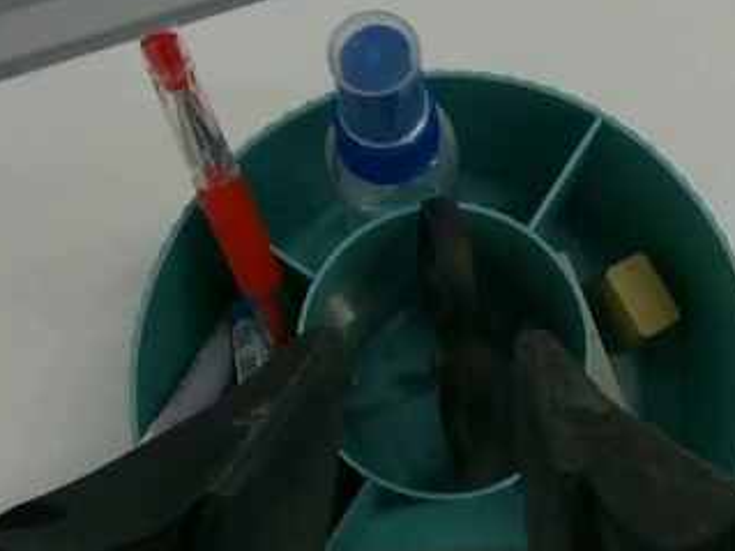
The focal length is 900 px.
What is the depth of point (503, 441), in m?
0.19
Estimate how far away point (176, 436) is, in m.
0.10
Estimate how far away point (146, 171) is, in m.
0.32
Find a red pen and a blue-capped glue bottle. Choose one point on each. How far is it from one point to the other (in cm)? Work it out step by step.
Red pen: at (220, 185), depth ≈ 19.7 cm
Blue-capped glue bottle: at (390, 139), depth ≈ 17.8 cm
Difference in the image plane ≈ 4.0 cm
Depth difference = 19.7 - 17.8 = 1.9 cm
Total distance = √(difference in the image plane² + depth difference²) = √(4.0² + 1.9²) = 4.4 cm
